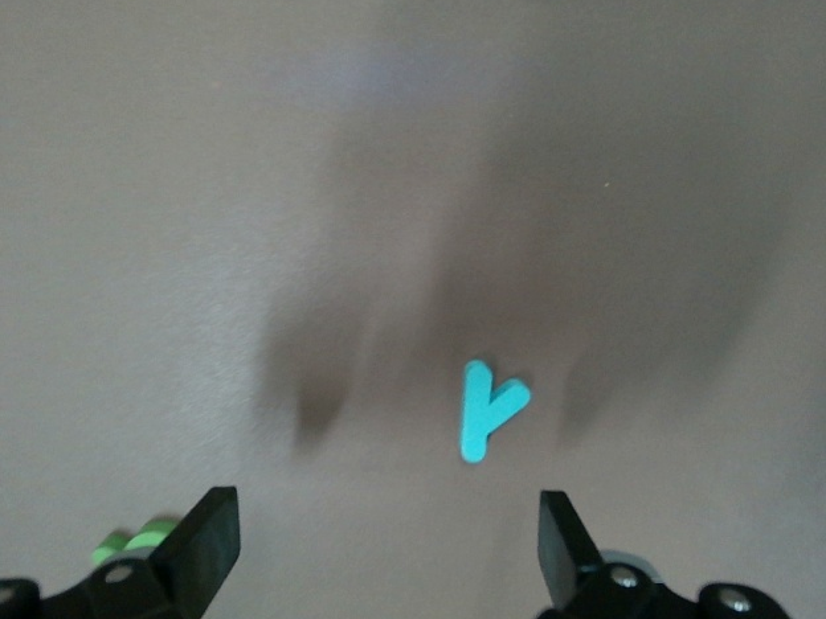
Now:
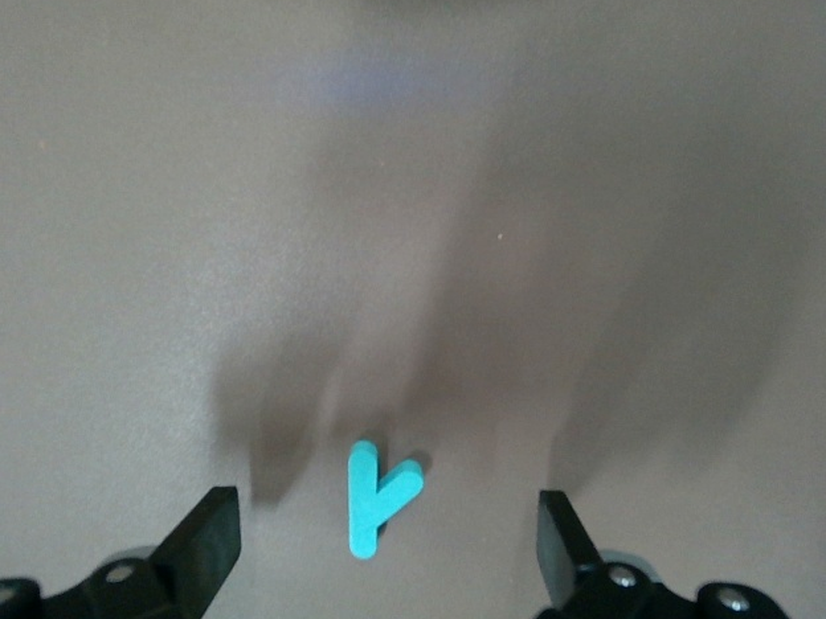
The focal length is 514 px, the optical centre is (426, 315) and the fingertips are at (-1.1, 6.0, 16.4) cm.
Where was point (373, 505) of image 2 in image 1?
[486, 414]
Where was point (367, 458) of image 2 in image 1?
[483, 373]
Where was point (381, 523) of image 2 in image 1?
[492, 430]
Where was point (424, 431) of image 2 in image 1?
[521, 355]
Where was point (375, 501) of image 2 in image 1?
[487, 412]
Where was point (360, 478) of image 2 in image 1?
[476, 390]
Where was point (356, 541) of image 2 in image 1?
[468, 445]
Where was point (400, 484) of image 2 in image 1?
[510, 397]
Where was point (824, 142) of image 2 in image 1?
out of view
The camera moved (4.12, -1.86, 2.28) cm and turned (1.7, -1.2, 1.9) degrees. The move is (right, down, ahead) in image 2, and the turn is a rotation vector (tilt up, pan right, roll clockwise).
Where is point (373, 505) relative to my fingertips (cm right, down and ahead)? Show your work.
In image 1: (486, 414)
Lens distortion: small
With the camera's turn undone = (486, 414) rotated by (-1.7, 1.2, -1.9) degrees = (501, 428)
Parallax in x = 501 - 373 = 128 px
Pixels from centre = 501 - 426 = 75 px
Depth = (focal length * move right - pixels from centre * move ahead) / parallax = (514 * 4.12 - 75 * 2.28) / 128 = (2117.68 - 171) / 128 = 1946.68 / 128 = 15.2 cm
Right of the camera = (x - centre x) * depth / focal length = (373 - 426) * 15.2 / 514 = -1.6 cm
Down from the camera = (y - centre y) * depth / focal length = (505 - 315) * 15.2 / 514 = 5.6 cm
Offset = (right, down, depth) - fingertips = (-1.6, 5.6, 15.2) - (-1.1, 6.0, 16.4) = (-0.5, -0.4, -1.2) cm
Is that point where the fingertips would close? yes
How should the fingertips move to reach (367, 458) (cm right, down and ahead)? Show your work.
In image 1: (483, 373)
Lens distortion: small
With the camera's turn undone = (483, 373) rotated by (-1.7, 1.2, -1.9) degrees = (496, 387)
Parallax in x = 496 - 367 = 129 px
Pixels from centre = 496 - 426 = 70 px
Depth = (focal length * move right - pixels from centre * move ahead) / parallax = (514 * 4.12 - 70 * 2.28) / 129 = (2117.68 - 159.6) / 129 = 1958.08 / 129 = 15.2 cm
Right of the camera = (x - centre x) * depth / focal length = (367 - 426) * 15.2 / 514 = -1.7 cm
Down from the camera = (y - centre y) * depth / focal length = (458 - 315) * 15.2 / 514 = 4.2 cm
Offset = (right, down, depth) - fingertips = (-1.7, 4.2, 15.2) - (-1.1, 6.0, 16.4) = (-0.6, -1.8, -1.2) cm
Is that point where the fingertips would close? no
